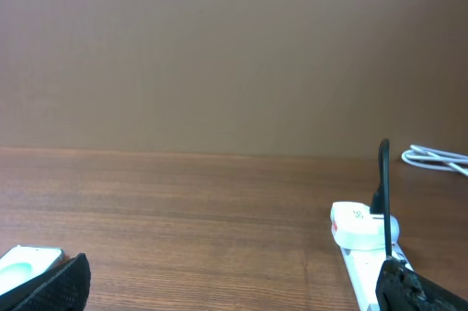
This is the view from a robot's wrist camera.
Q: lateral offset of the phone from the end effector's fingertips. 24.0 cm left
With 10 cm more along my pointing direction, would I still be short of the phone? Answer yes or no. yes
